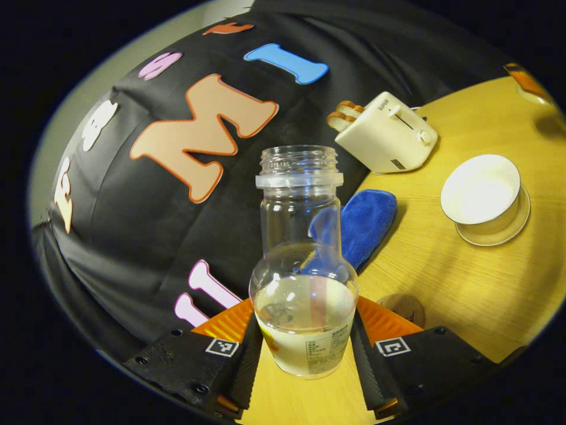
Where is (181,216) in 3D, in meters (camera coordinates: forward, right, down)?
(0.482, -0.290, 0.013)

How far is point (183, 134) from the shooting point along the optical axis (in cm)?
43.6

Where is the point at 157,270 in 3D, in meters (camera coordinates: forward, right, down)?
(0.505, -0.431, 0.213)

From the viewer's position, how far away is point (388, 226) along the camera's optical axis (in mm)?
252

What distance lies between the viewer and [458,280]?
110mm

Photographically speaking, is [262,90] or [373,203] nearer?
[373,203]

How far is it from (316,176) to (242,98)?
1.643ft

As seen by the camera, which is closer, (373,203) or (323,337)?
(323,337)

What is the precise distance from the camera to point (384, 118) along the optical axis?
275mm

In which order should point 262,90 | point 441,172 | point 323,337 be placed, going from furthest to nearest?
point 262,90 > point 441,172 > point 323,337

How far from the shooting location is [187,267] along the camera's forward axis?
0.502 metres

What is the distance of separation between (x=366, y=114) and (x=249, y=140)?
0.960 ft

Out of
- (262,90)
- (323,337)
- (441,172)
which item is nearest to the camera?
(323,337)

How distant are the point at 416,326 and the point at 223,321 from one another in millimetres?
111

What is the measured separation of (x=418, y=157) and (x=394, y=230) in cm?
17.7

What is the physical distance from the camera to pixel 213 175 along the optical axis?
0.464 metres

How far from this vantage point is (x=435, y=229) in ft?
0.609

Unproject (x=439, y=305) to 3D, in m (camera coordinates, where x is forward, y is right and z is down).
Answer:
(0.111, 0.144, 0.102)

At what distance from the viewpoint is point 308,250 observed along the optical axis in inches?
3.28

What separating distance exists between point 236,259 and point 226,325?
43.8 cm

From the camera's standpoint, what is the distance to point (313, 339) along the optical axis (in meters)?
0.076

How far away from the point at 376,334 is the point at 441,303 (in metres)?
0.112
